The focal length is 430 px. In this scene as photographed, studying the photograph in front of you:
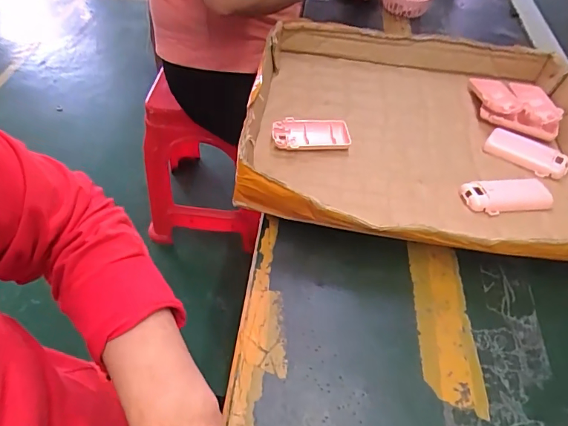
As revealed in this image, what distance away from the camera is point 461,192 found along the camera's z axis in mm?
494

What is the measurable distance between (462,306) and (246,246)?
78.7cm

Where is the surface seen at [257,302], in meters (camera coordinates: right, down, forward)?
(-0.026, 0.084, 0.405)

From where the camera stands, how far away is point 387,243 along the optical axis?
0.447 metres

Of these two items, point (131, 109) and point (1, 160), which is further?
point (131, 109)

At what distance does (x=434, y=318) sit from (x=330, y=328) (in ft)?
0.328

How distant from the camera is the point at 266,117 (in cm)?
57.0

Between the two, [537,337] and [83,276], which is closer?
[83,276]

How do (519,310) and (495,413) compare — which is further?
(519,310)

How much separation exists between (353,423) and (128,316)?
19.6cm

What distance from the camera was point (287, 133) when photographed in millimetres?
539

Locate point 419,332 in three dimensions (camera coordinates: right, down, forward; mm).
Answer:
(122, 109, 396)

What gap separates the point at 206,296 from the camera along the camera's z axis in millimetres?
1149

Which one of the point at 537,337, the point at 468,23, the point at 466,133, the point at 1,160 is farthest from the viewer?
the point at 468,23

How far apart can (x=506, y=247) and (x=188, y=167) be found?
3.732 ft

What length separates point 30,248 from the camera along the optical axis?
0.281m

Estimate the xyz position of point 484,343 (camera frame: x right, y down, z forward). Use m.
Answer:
(0.179, 0.117, 0.393)

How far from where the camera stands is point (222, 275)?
45.64 inches

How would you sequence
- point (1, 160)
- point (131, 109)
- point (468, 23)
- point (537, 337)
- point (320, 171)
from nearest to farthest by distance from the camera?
point (1, 160) → point (537, 337) → point (320, 171) → point (468, 23) → point (131, 109)

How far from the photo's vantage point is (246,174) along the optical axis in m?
0.414

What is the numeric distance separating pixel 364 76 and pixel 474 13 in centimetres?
37.8

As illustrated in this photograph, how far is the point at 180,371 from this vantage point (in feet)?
0.919

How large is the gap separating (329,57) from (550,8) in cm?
71.5
